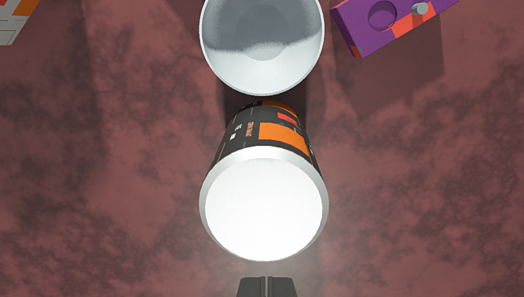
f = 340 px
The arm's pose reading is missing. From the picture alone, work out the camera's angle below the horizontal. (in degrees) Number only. 71
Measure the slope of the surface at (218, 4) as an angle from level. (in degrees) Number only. 53
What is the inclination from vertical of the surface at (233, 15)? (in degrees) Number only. 61
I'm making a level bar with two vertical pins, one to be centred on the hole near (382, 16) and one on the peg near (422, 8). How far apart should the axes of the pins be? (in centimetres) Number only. 2.2
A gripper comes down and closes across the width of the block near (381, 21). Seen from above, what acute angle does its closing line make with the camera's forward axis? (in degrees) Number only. 32
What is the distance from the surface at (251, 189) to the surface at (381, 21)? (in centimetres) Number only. 15.0
